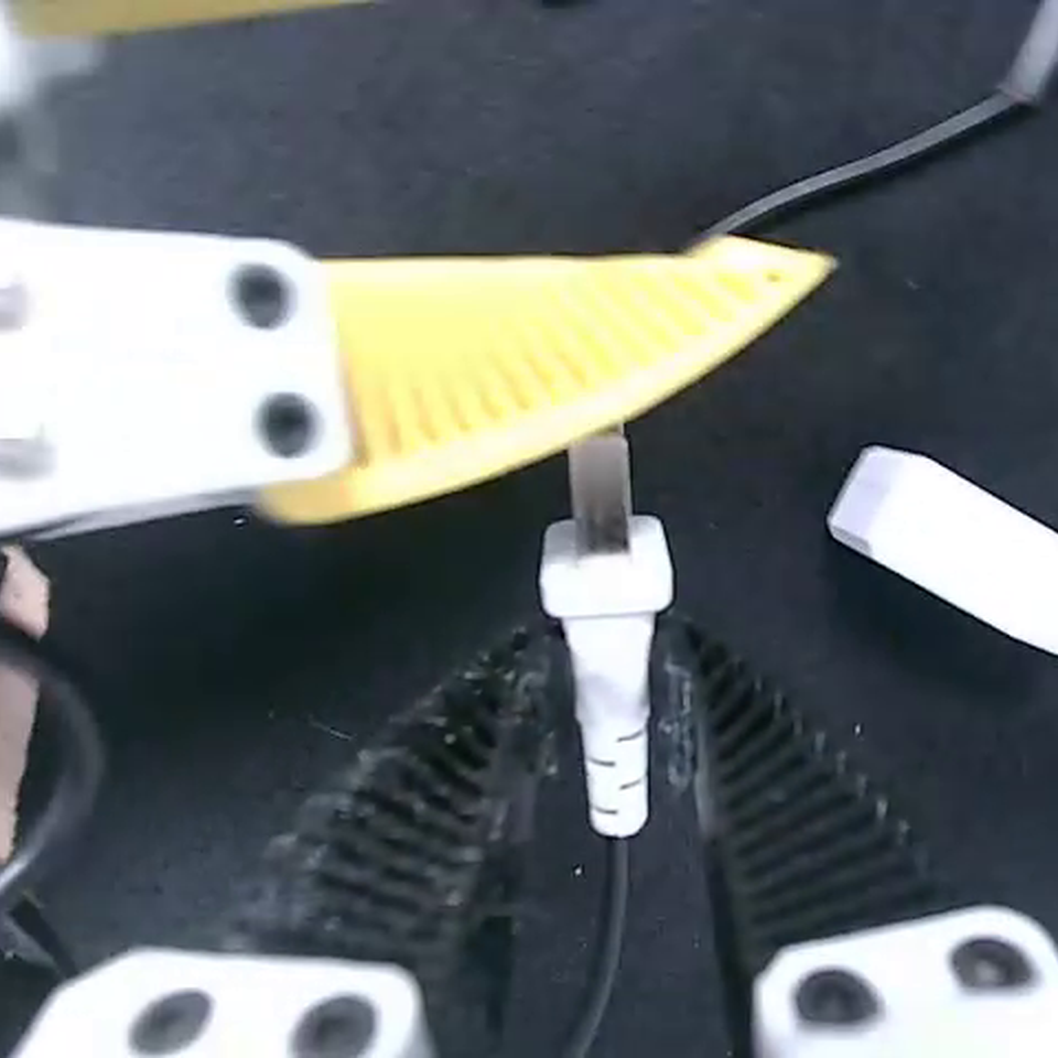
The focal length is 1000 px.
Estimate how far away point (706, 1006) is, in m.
0.222
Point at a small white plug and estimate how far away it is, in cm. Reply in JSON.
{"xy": [904, 512], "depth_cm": 18.1}
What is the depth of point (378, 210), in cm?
20.0
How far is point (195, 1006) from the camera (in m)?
0.073
